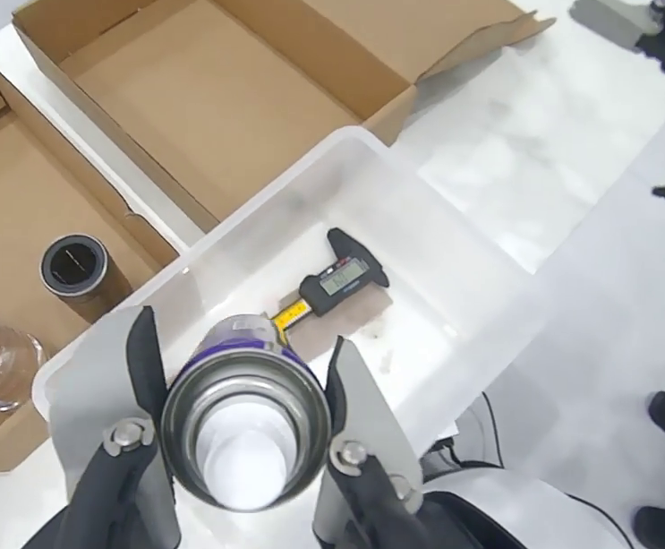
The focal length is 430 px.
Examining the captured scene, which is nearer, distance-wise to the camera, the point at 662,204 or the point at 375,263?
the point at 375,263

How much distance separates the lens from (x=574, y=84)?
1.807 ft

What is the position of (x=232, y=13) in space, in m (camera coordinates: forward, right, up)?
(0.511, -0.112, 0.288)

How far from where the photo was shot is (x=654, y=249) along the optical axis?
58.11 inches

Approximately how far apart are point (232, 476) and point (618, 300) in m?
1.537

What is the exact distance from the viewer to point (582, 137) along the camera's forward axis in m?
0.519

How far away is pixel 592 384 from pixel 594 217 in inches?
21.45

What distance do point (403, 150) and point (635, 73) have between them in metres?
0.315

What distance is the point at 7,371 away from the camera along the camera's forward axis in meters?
0.253

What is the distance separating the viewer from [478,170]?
47.7 cm

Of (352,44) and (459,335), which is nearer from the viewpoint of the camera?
(459,335)

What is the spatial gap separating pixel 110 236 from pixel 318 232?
19.2 centimetres

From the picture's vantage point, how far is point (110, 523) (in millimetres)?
66

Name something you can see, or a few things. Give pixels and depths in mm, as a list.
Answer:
- steel sleeve [216, 414]: 96 mm

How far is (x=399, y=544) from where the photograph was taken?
0.071 m

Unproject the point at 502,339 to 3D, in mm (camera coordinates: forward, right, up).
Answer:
(314, 117, -46)

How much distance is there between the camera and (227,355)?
10.4cm

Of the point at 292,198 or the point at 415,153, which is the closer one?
the point at 292,198
